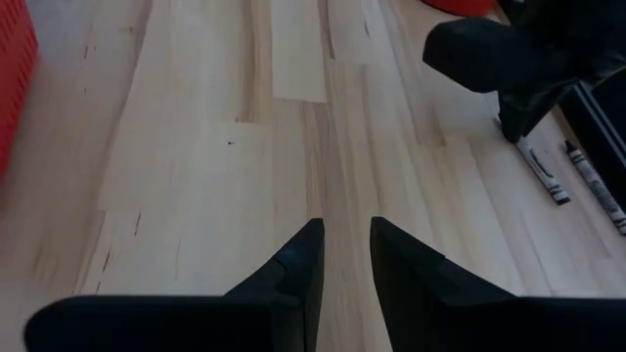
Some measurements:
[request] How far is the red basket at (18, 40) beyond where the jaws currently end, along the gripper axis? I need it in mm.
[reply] 90 millimeters.
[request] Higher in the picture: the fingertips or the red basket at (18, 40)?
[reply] The red basket at (18, 40).
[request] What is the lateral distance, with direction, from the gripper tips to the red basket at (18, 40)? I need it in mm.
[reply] Left 173 millimeters.
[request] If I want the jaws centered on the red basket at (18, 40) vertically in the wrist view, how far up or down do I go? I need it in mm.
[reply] Up 65 millimeters.
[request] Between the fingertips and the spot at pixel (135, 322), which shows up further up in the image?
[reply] The fingertips.
